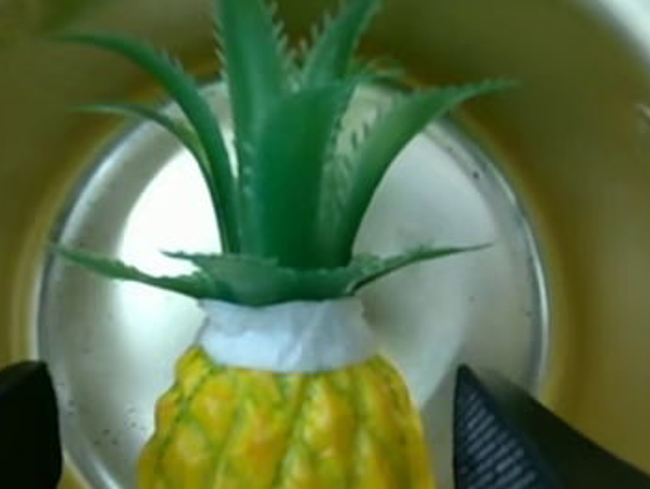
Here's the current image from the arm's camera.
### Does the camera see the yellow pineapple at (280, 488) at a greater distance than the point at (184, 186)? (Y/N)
N

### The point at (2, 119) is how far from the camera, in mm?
133 mm

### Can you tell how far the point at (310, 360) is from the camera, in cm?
10.8 cm

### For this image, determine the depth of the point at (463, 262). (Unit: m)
0.165 m

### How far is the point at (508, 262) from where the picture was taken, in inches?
6.5 in

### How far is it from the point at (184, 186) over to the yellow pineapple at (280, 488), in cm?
8.6 cm

